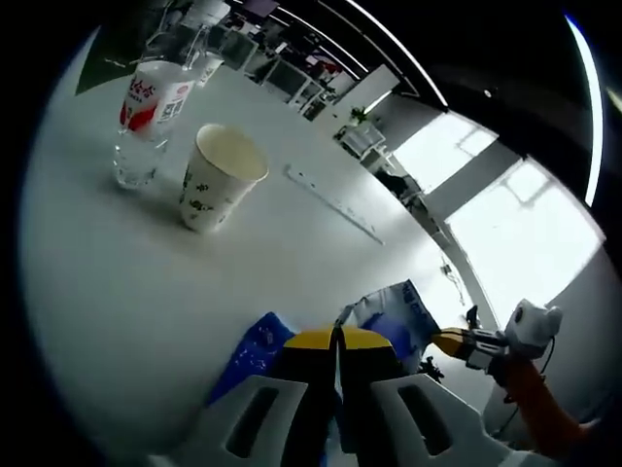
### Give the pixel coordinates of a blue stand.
can't see any blue stand

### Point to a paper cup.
(216, 177)

